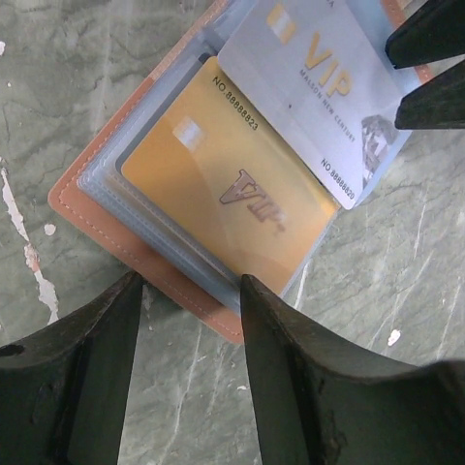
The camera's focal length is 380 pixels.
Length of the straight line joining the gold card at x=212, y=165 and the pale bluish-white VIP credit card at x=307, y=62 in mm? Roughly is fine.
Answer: 51 millimeters.
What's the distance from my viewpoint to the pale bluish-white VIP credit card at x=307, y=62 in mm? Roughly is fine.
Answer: 138 millimeters.
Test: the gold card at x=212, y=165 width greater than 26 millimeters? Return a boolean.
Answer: True
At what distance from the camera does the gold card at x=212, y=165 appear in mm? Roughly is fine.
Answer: 140 millimeters.
